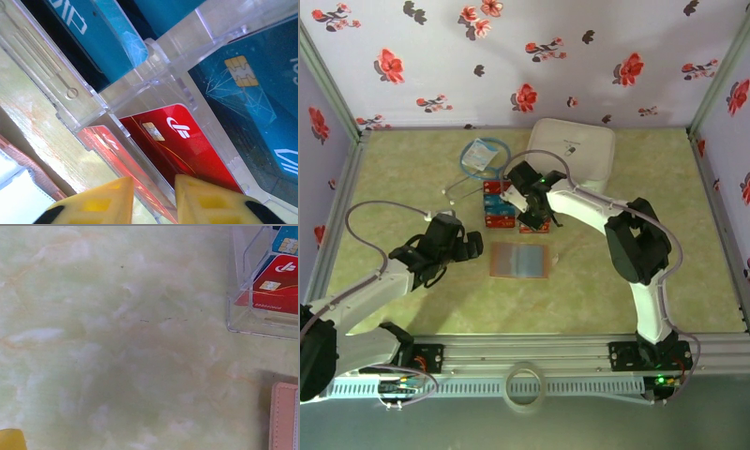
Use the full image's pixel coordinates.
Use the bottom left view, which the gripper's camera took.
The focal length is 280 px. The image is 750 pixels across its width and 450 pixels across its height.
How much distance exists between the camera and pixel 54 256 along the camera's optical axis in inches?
7.22

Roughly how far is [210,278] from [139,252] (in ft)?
0.177

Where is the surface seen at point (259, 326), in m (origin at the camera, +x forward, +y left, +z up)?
(0.196, -0.079, 0.008)

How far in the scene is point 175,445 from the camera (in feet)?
0.554

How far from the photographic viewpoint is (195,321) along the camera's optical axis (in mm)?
189

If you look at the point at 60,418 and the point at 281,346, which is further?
the point at 281,346

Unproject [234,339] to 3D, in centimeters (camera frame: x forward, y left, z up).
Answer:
(19.1, -6.0, -0.1)

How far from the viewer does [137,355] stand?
178 millimetres

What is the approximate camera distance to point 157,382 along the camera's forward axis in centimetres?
17.6

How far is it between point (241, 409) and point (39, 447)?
0.411ft

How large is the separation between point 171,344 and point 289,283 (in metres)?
0.082

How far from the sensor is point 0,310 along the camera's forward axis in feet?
0.558

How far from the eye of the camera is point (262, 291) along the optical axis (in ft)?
0.579

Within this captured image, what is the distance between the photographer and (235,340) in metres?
0.191

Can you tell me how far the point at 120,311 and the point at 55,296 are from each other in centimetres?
4.2

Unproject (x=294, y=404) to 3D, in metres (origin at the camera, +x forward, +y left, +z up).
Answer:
(0.172, -0.092, -0.043)

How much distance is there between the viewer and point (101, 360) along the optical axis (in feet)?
0.569

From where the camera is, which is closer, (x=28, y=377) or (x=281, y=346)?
(x=28, y=377)

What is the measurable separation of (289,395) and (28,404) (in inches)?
6.24

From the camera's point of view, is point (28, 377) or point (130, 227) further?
point (130, 227)

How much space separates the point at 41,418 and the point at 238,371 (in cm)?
12.7
